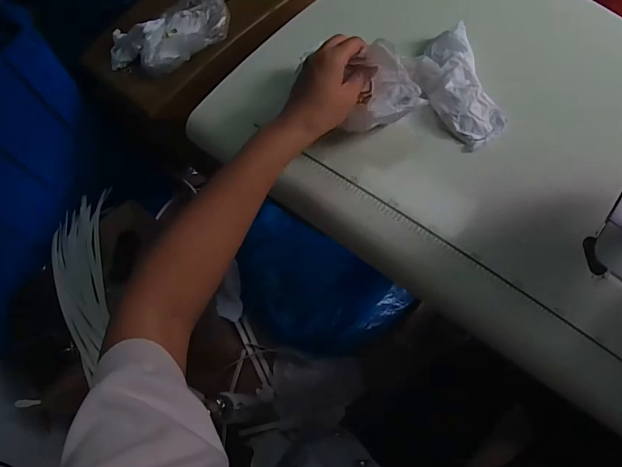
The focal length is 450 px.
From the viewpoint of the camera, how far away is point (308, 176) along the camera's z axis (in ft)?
1.621

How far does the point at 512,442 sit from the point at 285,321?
0.689m

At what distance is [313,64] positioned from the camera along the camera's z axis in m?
0.425

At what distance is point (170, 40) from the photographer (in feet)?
2.629

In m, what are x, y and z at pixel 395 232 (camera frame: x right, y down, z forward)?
(0.084, -0.001, 0.447)

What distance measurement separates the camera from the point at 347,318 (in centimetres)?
105.4

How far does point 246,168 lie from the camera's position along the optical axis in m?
0.388

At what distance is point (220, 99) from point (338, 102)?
20.2cm

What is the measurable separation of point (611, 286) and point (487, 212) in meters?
0.149

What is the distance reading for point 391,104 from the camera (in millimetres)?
434

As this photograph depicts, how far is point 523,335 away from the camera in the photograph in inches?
15.28

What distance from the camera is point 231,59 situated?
795 millimetres

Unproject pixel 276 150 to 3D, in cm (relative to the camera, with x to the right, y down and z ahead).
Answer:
(-3.3, -7.4, 40.1)

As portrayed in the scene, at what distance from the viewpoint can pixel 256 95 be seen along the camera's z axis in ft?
1.837

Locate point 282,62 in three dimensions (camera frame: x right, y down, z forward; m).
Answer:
(-0.048, -0.219, 0.558)
